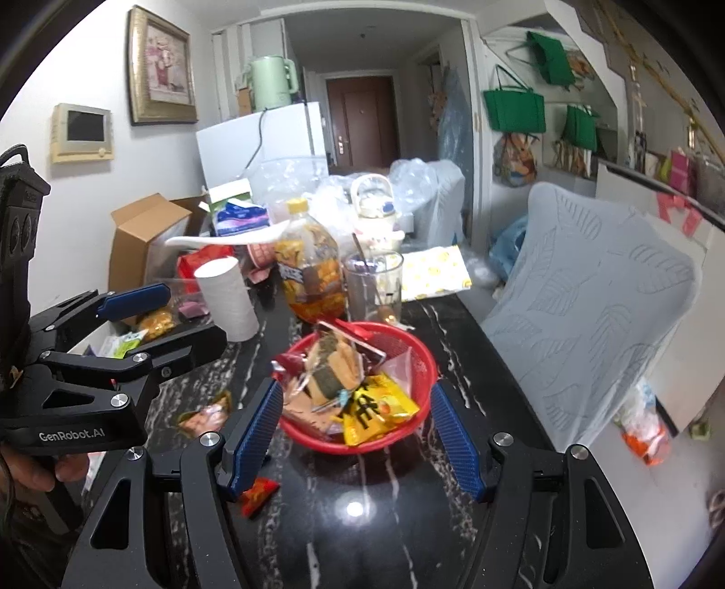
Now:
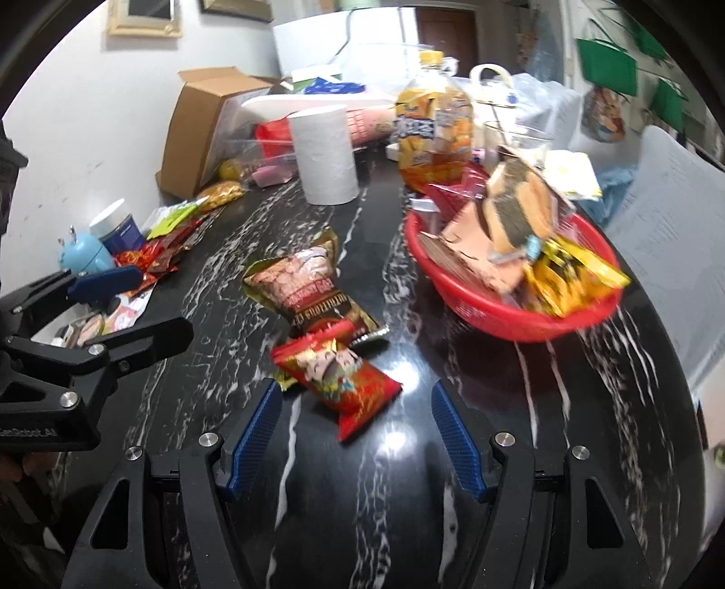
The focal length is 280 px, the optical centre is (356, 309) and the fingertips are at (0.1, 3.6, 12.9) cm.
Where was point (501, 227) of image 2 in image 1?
[318, 389]
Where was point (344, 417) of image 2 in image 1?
[244, 505]
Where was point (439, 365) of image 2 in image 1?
[302, 470]
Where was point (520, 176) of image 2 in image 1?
[331, 348]
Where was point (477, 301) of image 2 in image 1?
[305, 440]
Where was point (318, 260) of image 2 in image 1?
[217, 414]
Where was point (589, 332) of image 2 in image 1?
[427, 431]
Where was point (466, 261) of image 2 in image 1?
[295, 415]
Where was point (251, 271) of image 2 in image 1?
[181, 419]
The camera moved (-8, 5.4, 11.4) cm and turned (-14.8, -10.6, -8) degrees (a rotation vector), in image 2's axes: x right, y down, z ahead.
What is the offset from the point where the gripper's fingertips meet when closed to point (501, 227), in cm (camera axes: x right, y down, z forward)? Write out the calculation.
In image 1: (318, 389)
Lens distortion: too large to triangulate
Estimated depth ≈ 14.6 cm
Right of the camera ≈ 8.7 cm
Down from the camera ≈ -4.9 cm
From the fingertips = (right, down, depth) − fingertips = (8.7, -4.9, 14.6) − (0.1, 3.6, 12.9) = (8.6, -8.5, 1.7) cm
Would closing now pinch that exact spot? no
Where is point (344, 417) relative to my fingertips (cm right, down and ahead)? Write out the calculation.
In image 1: (244, 505)
Lens distortion: too large to triangulate
Estimated depth ≈ 15.0 cm
Right of the camera ≈ -0.7 cm
Down from the camera ≈ 6.1 cm
From the fingertips = (right, down, depth) − fingertips = (-0.7, 6.1, 15.0) − (0.1, 3.6, 12.9) = (-0.8, 2.5, 2.1) cm
Would closing now pinch that exact spot? no
